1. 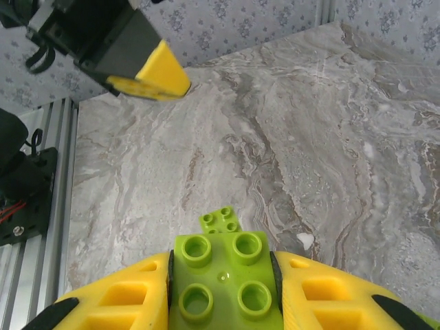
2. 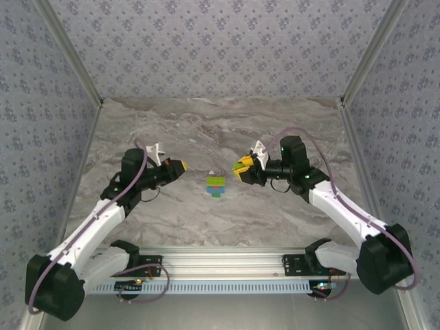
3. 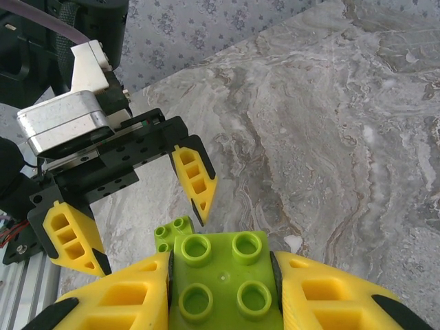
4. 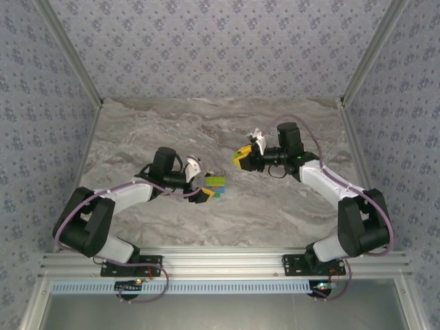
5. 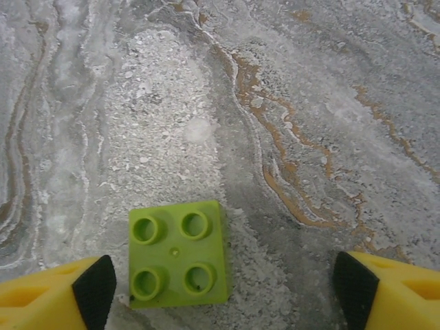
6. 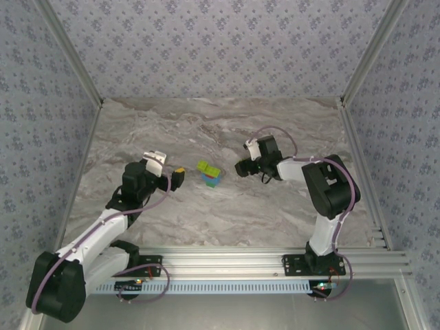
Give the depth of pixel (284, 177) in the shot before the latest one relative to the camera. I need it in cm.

10.8 centimetres from the camera.

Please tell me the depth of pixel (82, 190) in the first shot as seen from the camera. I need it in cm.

The camera is 43.5 centimetres from pixel (82, 190) in the first shot.

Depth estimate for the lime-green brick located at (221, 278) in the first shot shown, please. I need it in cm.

I'd say 8.1 centimetres.

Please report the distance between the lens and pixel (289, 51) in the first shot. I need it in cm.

Looks like 64.6 centimetres.

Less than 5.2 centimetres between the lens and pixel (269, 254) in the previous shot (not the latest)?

nope

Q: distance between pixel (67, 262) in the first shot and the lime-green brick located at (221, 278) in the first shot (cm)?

Straight line: 34.6 centimetres.

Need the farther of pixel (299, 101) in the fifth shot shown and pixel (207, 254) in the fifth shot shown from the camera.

I'd go with pixel (299, 101) in the fifth shot shown.

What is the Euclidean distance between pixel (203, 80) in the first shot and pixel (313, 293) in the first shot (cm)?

About 59.2 centimetres apart.

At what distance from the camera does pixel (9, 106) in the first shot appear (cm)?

Depth: 63.9 centimetres.

